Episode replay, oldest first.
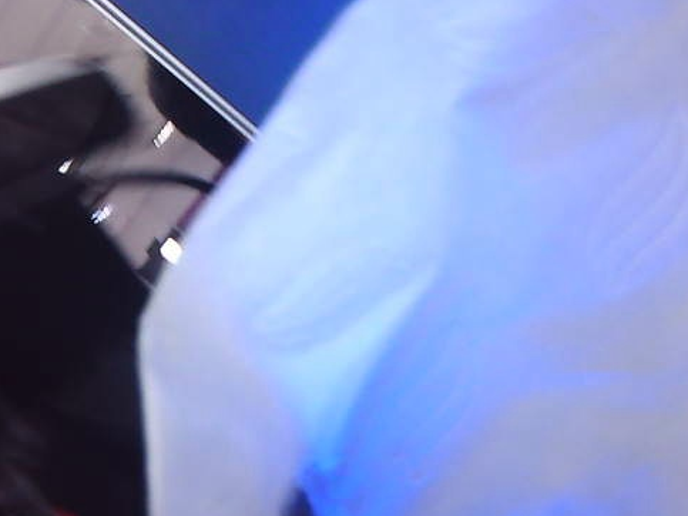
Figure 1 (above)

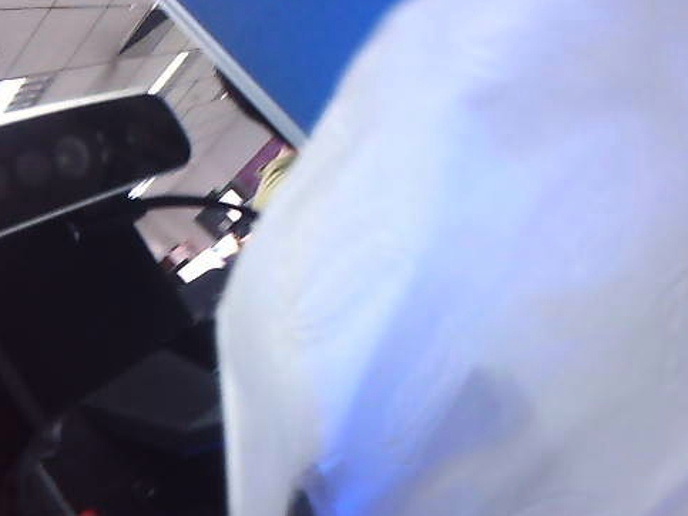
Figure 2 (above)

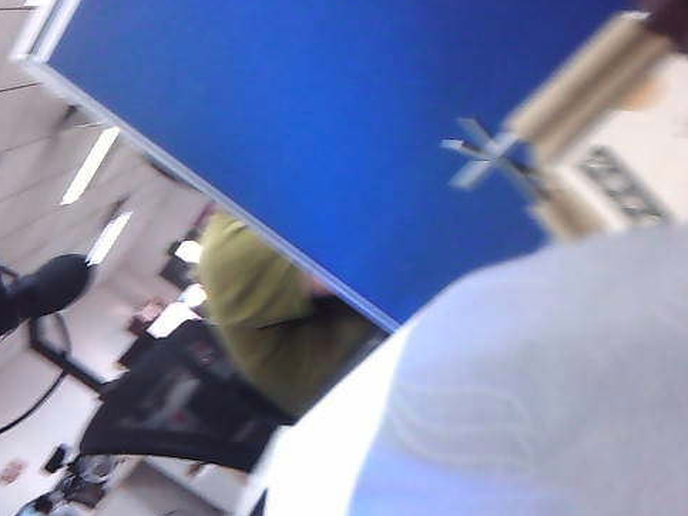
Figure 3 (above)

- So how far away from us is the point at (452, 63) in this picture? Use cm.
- The distance between the lens and the point at (452, 63) is 47.3cm.
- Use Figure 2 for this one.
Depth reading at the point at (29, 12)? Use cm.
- Relative to the camera, the point at (29, 12) sits at a depth of 349.7cm.
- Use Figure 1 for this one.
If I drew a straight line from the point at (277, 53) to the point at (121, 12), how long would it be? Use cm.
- A straight line from the point at (277, 53) to the point at (121, 12) would be 10.3cm long.
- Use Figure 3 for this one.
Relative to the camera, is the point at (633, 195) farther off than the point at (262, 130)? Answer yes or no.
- No
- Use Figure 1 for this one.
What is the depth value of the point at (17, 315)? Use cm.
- In camera coordinates, the point at (17, 315) has a depth of 15.1cm.
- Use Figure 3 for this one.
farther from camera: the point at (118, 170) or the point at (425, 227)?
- Checking the point at (118, 170) against the point at (425, 227), the farther from the camera turns out to be the point at (118, 170).
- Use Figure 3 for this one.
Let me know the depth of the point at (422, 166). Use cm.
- The point at (422, 166) is at a depth of 50.4cm.
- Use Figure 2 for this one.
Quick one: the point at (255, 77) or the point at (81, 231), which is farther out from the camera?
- Of the point at (81, 231) and the point at (255, 77), the more distant from the viewpoint is the point at (255, 77).
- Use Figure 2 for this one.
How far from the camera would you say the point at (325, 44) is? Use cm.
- Along the camera's viewing axis, the point at (325, 44) is 39.9cm out.
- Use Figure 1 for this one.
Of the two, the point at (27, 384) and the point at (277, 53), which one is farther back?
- Of the two, the point at (27, 384) and the point at (277, 53), the farther is the point at (277, 53).
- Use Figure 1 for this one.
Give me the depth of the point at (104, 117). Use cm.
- The z-distance from the camera to the point at (104, 117) is 15.8cm.
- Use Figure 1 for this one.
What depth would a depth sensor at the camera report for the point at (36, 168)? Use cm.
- The range from the camera to the point at (36, 168) is 14.6cm.
